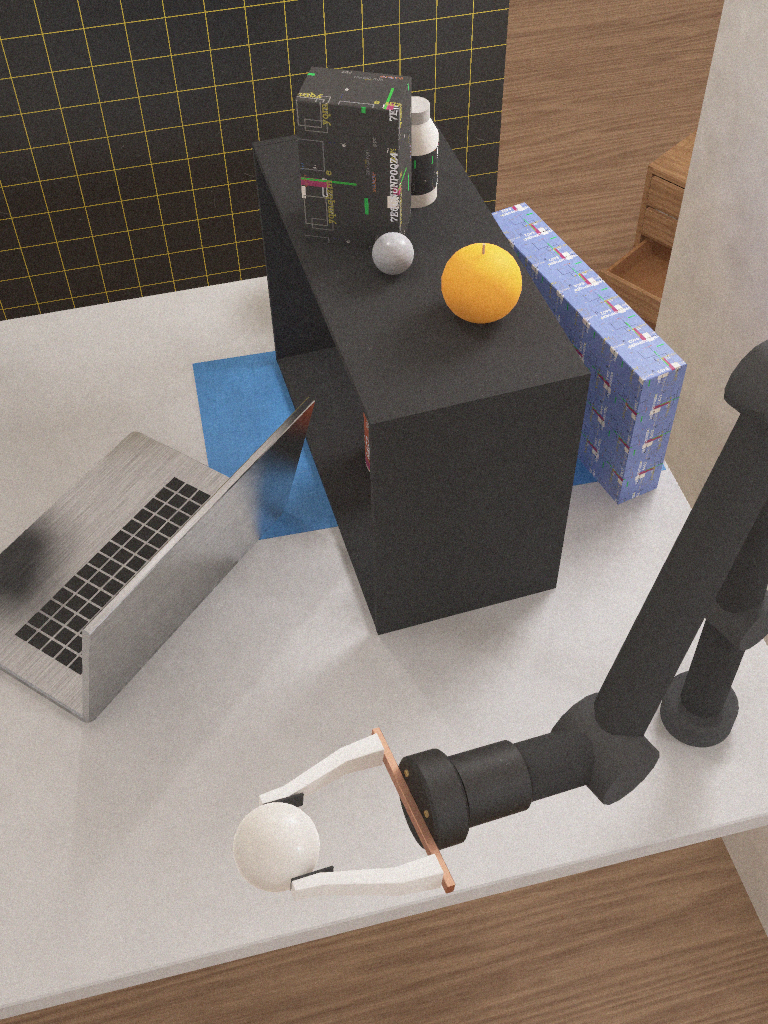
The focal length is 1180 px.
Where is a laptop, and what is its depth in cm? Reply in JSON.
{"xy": [116, 545], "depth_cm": 131.9}
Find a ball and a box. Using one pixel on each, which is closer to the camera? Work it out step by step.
Ball: at (275, 846), depth ≈ 74.7 cm
Box: at (354, 155), depth ≈ 108.7 cm
Comparison: 74.7 < 108.7
Closer to the camera: ball
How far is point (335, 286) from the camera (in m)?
1.128
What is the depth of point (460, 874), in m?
1.082
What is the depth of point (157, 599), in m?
1.125
